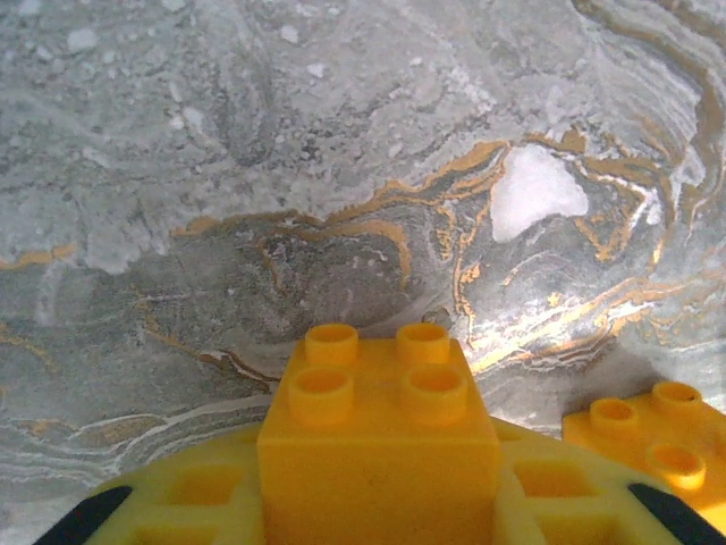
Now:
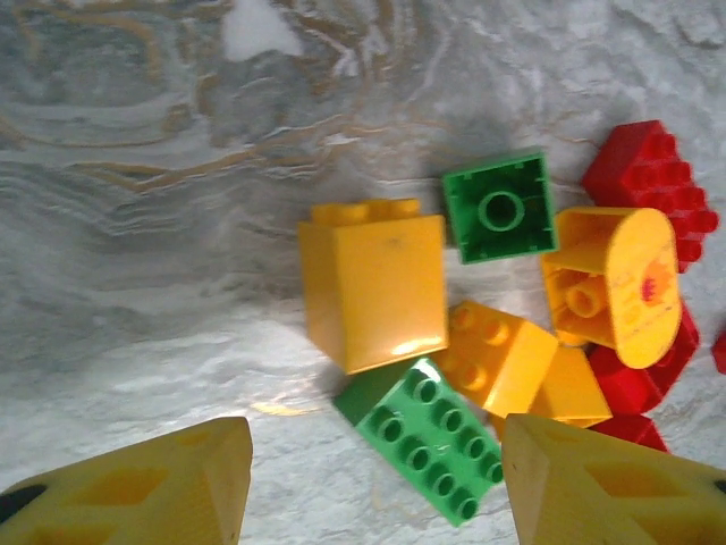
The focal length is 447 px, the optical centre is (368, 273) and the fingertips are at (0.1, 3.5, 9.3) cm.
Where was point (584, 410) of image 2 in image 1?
out of view
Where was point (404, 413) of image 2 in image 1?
out of view
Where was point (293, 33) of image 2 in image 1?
[578, 186]
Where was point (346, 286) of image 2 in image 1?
out of view
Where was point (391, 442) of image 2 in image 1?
out of view
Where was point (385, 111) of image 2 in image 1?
[691, 261]
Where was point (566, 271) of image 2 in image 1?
out of view
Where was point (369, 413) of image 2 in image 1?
out of view
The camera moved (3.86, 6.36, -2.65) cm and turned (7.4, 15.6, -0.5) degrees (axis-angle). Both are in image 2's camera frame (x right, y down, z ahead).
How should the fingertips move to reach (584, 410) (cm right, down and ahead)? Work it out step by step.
In image 1: out of view, so can't triangulate
Estimated depth ≈ 16.4 cm
Right of the camera = (x − centre x) × depth / focal length = (584 − 368) × 16.4 / 447 = 7.9 cm
Down from the camera = (y − centre y) × depth / focal length = (410 − 273) × 16.4 / 447 = 5.0 cm
From the fingertips = (right, down, depth) − fingertips = (7.9, 5.0, 16.4) − (0.1, 3.5, 9.3) = (7.8, 1.5, 7.1) cm
Between the fingers? no
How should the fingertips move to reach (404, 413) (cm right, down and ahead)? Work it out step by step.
In image 1: out of view, so can't triangulate
Estimated depth ≈ 14.0 cm
Right of the camera = (x − centre x) × depth / focal length = (404 − 368) × 14.0 / 447 = 1.1 cm
Down from the camera = (y − centre y) × depth / focal length = (413 − 273) × 14.0 / 447 = 4.4 cm
From the fingertips = (right, down, depth) − fingertips = (1.1, 4.4, 14.0) − (0.1, 3.5, 9.3) = (1.0, 0.9, 4.7) cm
Between the fingers? no
